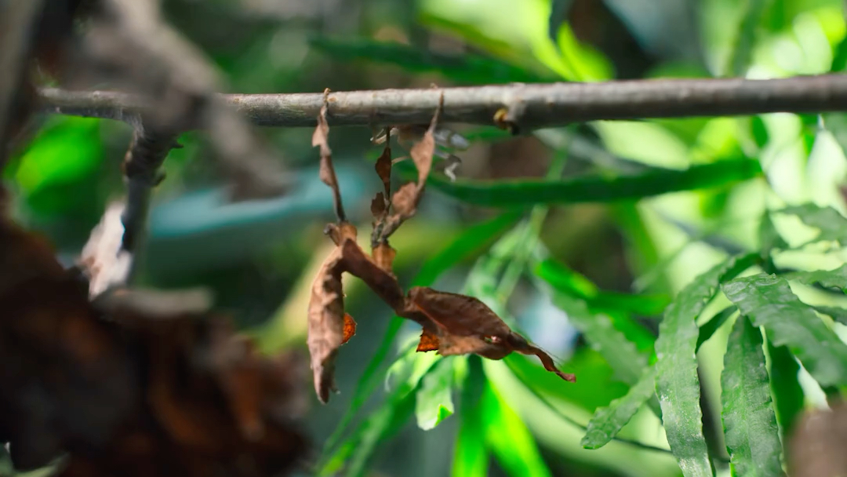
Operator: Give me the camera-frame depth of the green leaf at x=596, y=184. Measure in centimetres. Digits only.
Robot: 34.8
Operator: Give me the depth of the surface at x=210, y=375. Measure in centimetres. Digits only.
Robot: 41.2
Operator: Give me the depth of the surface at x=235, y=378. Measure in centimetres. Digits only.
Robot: 42.5
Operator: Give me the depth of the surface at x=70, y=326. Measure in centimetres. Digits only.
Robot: 32.9
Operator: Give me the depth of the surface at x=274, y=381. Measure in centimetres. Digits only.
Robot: 45.4
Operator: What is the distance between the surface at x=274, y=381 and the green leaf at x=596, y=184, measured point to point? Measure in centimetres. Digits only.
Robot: 19.0
